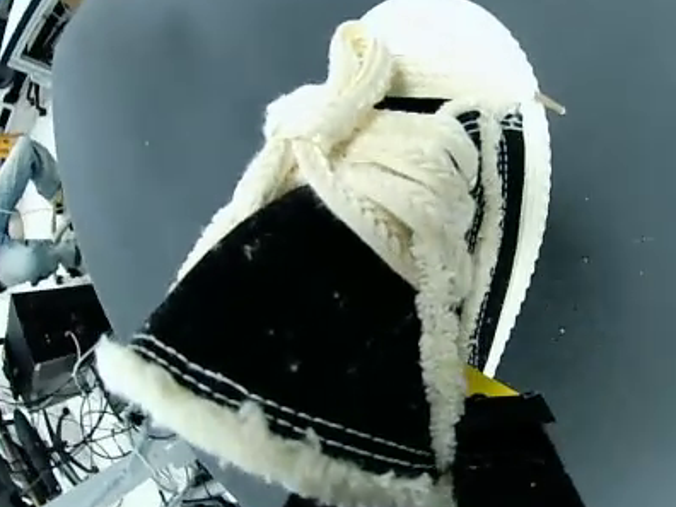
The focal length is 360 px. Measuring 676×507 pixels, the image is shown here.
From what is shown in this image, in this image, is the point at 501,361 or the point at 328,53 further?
the point at 328,53

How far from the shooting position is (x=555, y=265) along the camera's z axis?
6.64 inches

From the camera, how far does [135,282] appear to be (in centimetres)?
26.9

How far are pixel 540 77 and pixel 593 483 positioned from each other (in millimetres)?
274

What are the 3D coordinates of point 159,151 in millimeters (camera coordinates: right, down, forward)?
(-147, -75, 254)

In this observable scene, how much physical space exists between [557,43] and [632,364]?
206mm

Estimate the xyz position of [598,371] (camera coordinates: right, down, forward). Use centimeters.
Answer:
(14.6, 7.5, 16.2)

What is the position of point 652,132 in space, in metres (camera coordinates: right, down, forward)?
(0.183, -0.071, 0.142)

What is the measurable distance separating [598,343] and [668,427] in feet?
0.32

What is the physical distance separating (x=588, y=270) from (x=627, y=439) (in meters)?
0.13

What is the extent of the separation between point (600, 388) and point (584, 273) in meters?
0.07

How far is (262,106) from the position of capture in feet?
0.73

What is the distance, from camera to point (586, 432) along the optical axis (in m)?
0.17

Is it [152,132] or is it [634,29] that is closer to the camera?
[634,29]

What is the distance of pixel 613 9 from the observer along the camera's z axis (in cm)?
14.2

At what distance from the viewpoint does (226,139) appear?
0.23 metres

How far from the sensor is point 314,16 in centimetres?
20.8

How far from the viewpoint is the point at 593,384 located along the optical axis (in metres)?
0.16

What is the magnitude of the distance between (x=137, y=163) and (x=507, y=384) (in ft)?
1.04

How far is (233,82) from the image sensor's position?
229 millimetres
